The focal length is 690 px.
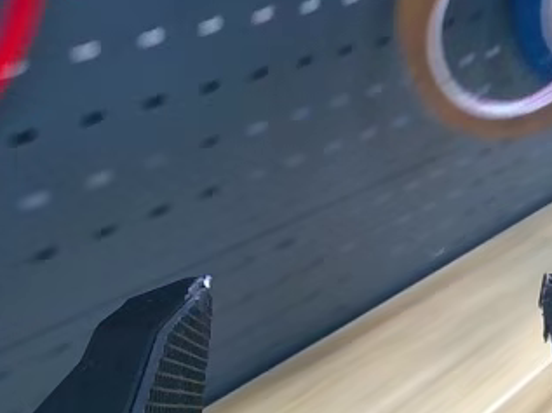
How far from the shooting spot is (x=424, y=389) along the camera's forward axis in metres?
0.367

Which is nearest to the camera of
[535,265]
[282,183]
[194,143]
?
[194,143]

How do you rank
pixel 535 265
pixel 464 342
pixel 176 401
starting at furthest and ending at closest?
1. pixel 535 265
2. pixel 464 342
3. pixel 176 401

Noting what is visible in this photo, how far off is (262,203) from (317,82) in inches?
2.33

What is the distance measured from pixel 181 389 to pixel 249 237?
232mm

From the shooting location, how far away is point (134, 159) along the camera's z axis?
0.249 metres

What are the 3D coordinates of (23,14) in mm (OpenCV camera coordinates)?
(-58, -45, 165)

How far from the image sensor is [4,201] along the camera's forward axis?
226 millimetres

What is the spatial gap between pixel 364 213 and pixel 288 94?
0.110 m

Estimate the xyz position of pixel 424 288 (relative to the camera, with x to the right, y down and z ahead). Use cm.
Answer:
(9.5, 5.3, 43.5)

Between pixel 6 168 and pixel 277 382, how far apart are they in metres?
0.199

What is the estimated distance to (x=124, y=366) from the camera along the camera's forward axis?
7.5 centimetres

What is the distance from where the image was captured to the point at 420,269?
0.439 meters

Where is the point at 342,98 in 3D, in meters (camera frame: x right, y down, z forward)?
(0.029, -0.047, 0.302)

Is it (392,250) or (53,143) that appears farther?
(392,250)

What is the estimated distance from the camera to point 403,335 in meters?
0.399

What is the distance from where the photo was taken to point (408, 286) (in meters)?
0.441

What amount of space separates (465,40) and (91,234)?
0.200m

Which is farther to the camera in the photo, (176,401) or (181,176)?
(181,176)

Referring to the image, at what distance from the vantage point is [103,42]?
218mm

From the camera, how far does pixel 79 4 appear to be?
0.681 ft

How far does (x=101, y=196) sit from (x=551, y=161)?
1.177ft

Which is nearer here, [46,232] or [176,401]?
[176,401]
